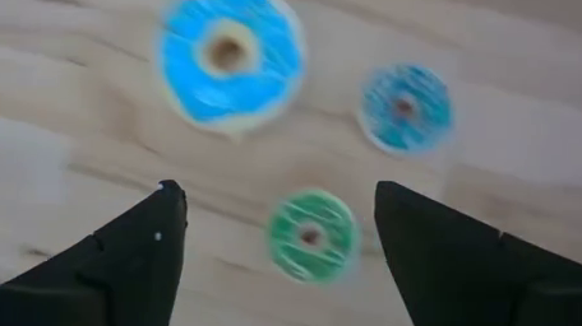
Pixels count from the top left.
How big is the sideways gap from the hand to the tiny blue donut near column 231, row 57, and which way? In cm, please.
About 1.6 cm to the left, I think.
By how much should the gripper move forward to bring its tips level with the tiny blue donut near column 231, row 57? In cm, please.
About 12.7 cm.
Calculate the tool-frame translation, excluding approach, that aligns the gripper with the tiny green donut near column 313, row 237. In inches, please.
Go 1.0 in to the right and 2.9 in down.
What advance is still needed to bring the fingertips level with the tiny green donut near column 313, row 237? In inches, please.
Something like 3.4 in.
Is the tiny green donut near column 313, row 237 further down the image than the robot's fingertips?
Yes.
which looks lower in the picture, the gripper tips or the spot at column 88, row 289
In the picture, the spot at column 88, row 289 appears lower than the gripper tips.
